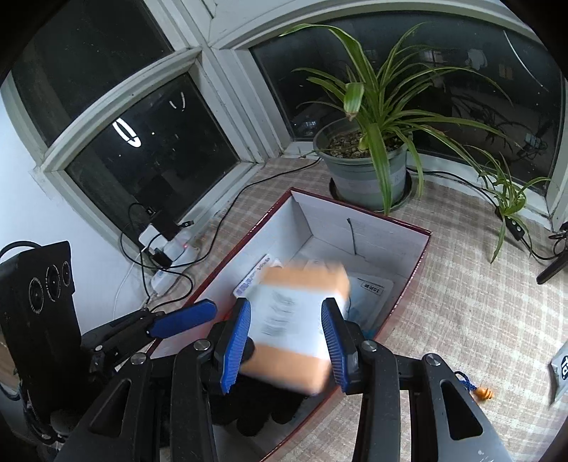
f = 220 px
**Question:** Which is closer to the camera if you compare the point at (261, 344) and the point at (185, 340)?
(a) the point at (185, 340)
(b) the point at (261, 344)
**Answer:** (b)

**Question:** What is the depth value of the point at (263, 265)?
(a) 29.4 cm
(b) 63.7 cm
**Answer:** (a)

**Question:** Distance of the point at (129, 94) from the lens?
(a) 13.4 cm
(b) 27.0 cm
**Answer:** (b)

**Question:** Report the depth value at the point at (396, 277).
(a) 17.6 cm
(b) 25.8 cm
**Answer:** (b)

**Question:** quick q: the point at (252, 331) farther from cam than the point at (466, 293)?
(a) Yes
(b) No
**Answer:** (b)

